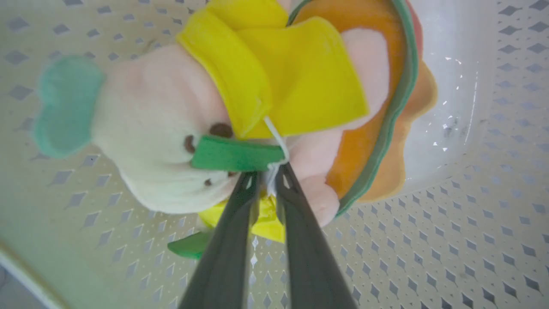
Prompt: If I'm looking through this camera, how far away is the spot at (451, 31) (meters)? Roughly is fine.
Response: 0.15

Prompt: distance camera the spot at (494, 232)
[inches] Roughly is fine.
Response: 6

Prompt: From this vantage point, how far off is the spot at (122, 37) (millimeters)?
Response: 120

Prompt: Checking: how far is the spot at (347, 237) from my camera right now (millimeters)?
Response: 187

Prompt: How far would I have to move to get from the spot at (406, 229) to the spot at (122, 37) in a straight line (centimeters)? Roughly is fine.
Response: 25

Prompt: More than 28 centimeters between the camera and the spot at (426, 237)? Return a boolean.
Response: false

